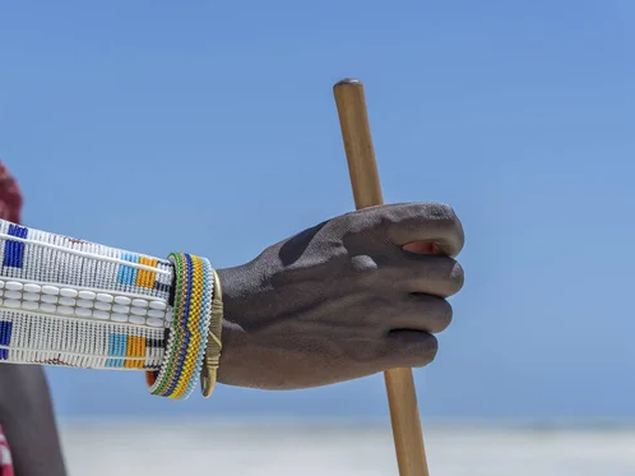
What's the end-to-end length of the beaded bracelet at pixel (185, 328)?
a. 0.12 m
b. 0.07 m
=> b.
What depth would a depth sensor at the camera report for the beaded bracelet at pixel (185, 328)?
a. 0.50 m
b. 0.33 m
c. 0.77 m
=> c.
